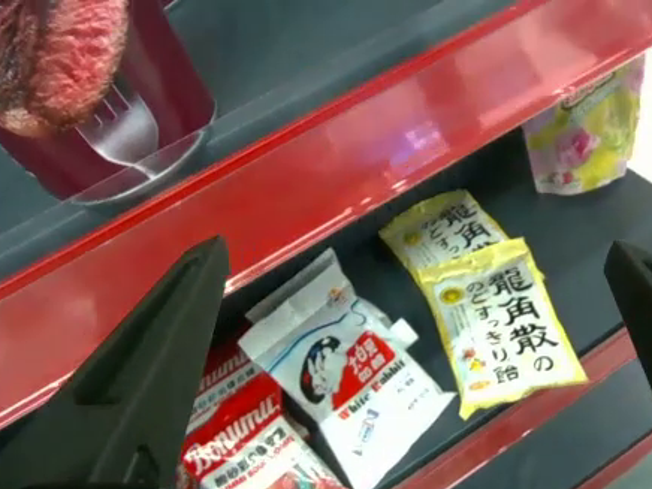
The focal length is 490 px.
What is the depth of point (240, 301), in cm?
61.4
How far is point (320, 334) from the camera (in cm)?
53.5
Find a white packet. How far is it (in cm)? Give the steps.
Location: (322, 344)
Edges: (282, 304), (409, 448)
Size in the image = √((409 - 282)² + (448 - 304)²) = 192 px
Physical size ≈ 20.6 cm
Depth = focal length · physical size / size in the image = 490 · 20.6 / 192 = 52.6 cm
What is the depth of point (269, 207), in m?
0.165
